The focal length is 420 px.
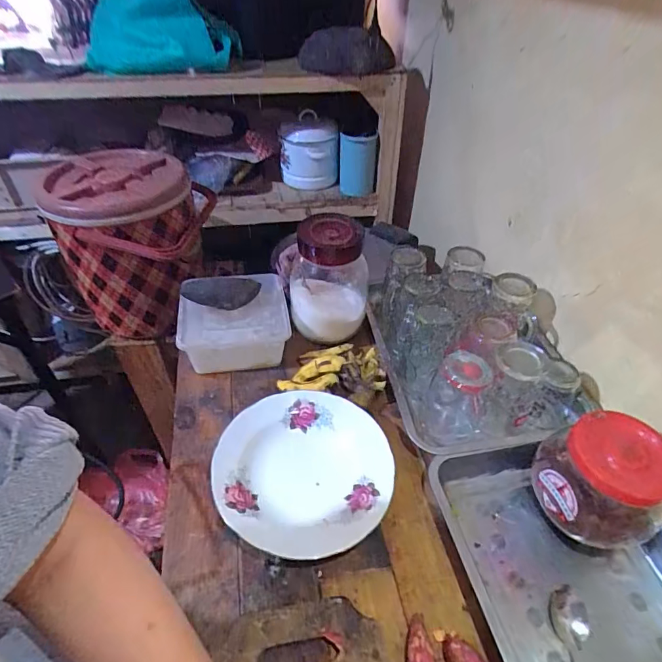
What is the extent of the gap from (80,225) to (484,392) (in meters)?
0.71

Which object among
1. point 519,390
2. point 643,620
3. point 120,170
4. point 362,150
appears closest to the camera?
point 643,620

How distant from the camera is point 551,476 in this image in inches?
19.47

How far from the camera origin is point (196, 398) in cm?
64.1

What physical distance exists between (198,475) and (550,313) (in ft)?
2.02

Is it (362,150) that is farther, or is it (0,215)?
(362,150)

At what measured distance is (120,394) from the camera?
1.48 metres

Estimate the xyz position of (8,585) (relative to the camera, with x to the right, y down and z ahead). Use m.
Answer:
(-0.164, 0.129, 0.215)

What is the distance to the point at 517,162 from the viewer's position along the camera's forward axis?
1.27 m

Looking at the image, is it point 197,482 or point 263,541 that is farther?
point 197,482

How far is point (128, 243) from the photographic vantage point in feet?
2.39

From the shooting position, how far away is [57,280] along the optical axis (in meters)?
1.22

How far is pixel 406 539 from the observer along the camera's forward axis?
20.26 inches

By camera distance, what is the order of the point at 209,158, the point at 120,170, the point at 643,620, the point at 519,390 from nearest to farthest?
the point at 643,620 → the point at 519,390 → the point at 120,170 → the point at 209,158

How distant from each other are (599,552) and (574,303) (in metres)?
0.35

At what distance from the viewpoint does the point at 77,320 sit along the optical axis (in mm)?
1242

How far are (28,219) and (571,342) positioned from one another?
121.2 cm

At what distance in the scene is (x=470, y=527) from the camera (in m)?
0.52

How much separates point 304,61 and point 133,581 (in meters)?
0.90

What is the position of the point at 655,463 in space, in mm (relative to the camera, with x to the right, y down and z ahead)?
(334, 136, 436)

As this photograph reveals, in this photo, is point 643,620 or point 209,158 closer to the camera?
point 643,620

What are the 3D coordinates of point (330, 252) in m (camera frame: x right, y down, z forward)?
(-0.001, -0.117, 0.635)

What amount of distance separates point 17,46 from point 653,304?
122.6 centimetres
